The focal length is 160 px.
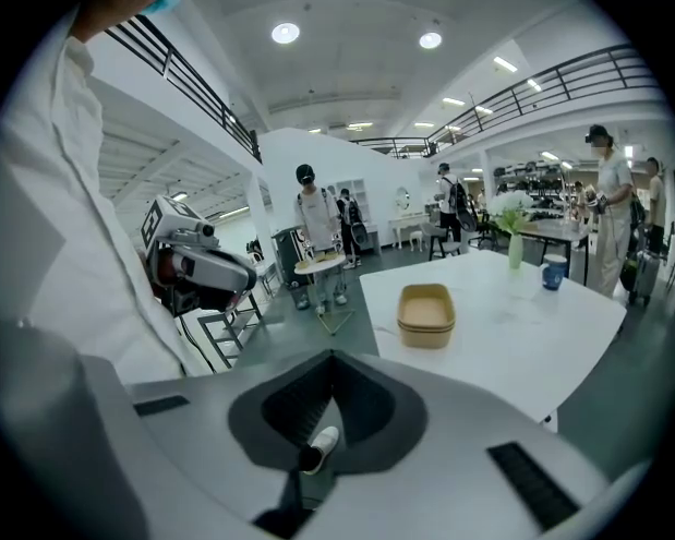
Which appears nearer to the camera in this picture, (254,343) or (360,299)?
(254,343)

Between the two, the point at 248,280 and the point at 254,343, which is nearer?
the point at 248,280

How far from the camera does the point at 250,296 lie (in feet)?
6.660

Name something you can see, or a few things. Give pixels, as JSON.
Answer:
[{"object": "blue cup", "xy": [553, 274]}, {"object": "vase", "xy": [516, 251]}]

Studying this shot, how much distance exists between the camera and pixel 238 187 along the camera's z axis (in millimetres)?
3319

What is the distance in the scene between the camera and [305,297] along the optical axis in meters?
2.169

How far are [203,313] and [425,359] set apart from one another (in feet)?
6.651

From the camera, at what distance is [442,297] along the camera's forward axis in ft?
1.231

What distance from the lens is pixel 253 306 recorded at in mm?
2054

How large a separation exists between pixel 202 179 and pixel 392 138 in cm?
536.0

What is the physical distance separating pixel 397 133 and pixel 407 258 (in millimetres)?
4267

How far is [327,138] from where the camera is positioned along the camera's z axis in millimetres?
3408

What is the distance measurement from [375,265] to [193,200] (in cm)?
437.2

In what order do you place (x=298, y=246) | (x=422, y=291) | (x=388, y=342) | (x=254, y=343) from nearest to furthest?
(x=388, y=342) → (x=422, y=291) → (x=254, y=343) → (x=298, y=246)

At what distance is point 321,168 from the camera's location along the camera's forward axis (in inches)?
136.95

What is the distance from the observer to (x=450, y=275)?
54.6 cm

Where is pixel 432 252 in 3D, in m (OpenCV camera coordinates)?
(1.230, -0.225, 1.956)

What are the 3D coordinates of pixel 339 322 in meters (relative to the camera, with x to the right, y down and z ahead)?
(0.024, 0.562, 1.714)
